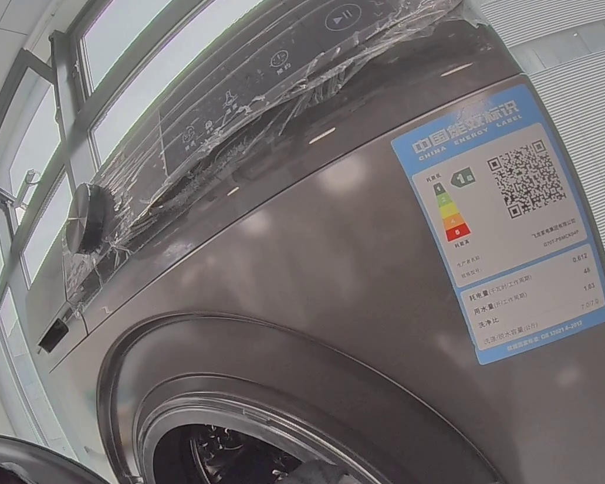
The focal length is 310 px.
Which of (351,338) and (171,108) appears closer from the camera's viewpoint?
(351,338)

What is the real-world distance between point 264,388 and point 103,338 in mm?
176

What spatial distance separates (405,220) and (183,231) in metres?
0.131

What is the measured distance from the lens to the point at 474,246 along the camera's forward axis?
12.0 centimetres

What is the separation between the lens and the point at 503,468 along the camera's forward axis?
10.9 centimetres

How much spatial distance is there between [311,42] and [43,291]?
0.386 m

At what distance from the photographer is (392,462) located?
5.67 inches

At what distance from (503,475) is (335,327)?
0.124 metres

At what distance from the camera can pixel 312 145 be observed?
0.490ft

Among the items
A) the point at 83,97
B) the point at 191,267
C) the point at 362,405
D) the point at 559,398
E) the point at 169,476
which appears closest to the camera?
the point at 559,398

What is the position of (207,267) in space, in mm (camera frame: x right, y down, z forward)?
(-58, 14, 181)

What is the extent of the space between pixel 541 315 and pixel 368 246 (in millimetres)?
84

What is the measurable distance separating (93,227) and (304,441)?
226mm

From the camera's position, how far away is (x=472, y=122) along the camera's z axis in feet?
0.393

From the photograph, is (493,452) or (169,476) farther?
(169,476)

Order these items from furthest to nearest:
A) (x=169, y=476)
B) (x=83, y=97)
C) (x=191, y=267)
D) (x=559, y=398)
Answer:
(x=83, y=97)
(x=169, y=476)
(x=191, y=267)
(x=559, y=398)

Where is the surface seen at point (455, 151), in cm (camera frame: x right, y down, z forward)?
(6.4, -4.1, 12.3)

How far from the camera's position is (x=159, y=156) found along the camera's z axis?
19.2cm

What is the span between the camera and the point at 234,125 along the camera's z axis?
0.159 metres

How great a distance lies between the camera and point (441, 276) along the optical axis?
12.6cm

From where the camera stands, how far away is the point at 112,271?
22.3cm

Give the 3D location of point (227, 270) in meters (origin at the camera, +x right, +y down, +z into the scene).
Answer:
(-0.044, 0.016, 0.175)

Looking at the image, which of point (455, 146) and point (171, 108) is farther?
point (171, 108)
